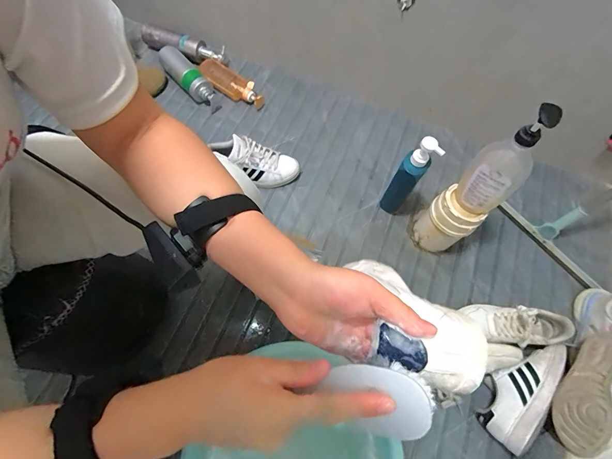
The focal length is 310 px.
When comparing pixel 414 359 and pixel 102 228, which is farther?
pixel 102 228

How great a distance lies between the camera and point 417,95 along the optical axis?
3.370ft

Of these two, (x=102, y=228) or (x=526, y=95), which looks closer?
(x=102, y=228)

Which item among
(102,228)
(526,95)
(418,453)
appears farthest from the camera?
(526,95)

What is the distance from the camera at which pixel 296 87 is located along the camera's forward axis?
42.03 inches

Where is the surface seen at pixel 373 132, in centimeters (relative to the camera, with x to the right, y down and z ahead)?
(21.2, -30.2, 96.9)

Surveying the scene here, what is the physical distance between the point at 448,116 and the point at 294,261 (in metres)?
0.967

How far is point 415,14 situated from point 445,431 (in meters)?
1.070

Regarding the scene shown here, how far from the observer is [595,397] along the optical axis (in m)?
0.600

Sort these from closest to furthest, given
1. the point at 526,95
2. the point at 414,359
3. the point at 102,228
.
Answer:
the point at 414,359 → the point at 102,228 → the point at 526,95

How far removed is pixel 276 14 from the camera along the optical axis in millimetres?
1057

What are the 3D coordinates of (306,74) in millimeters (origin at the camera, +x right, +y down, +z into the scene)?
(3, -577, 1159)

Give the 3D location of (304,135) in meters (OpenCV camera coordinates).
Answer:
(-0.004, -0.295, 0.977)

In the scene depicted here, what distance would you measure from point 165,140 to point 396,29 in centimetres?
77.0

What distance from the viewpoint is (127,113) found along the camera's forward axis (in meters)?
0.301

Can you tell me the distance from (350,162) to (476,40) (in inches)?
17.55

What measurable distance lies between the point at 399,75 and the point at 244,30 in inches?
23.25

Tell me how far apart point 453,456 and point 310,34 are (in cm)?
124.1

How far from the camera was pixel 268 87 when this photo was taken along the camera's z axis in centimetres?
102.9

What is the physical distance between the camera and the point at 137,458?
0.237 meters

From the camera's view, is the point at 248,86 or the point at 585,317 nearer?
the point at 585,317

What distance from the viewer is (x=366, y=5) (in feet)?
2.779

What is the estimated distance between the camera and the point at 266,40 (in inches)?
44.88
